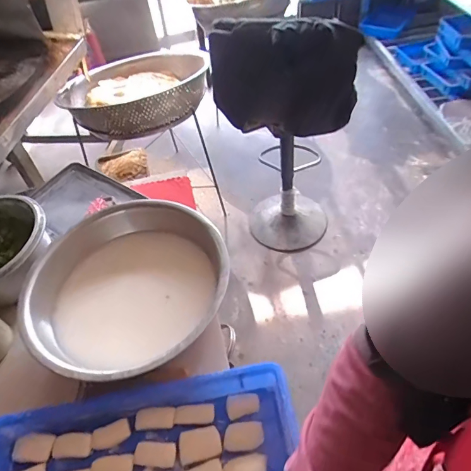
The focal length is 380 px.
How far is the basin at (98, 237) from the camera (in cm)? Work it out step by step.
Edges: (21, 290), (226, 290)
True size ≈ 39.1 cm
Size in the image = 226 − 21 = 205 px
Distance from the camera = focal length × true size ÷ size in the image = 380 × 39.1 ÷ 205 = 72.5 cm
